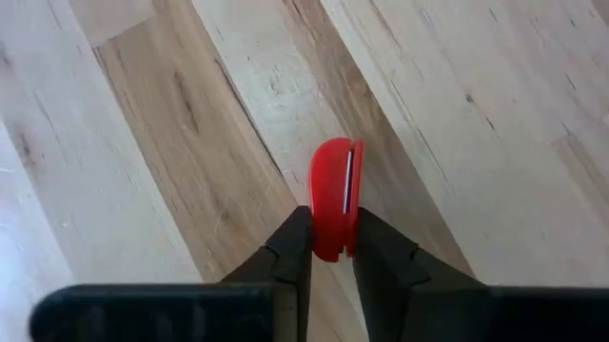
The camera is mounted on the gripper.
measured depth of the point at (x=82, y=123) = 12 centimeters
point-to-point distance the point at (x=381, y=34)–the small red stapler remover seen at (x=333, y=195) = 7 centimeters
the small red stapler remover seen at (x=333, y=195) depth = 10 centimeters
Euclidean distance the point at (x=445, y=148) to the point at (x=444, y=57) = 4 centimeters
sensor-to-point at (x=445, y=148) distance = 11 centimeters
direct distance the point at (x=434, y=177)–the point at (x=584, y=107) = 6 centimeters
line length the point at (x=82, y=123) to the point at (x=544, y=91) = 18 centimeters
